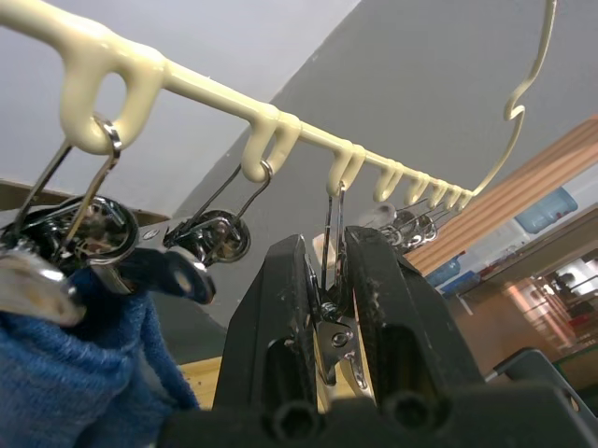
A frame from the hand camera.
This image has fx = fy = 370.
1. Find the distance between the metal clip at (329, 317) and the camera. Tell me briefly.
It's roughly 9.9 cm from the lens.
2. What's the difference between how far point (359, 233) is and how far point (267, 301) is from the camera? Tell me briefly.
Point (359, 233) sits 2.1 cm further back.
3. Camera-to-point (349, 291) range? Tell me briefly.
Roughly 9.4 cm from the viewpoint.
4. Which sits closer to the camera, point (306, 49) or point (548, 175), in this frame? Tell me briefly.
Going with point (548, 175).
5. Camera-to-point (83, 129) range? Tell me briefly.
It's about 7.7 cm away.
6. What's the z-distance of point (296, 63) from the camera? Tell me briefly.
About 92.5 cm from the camera.
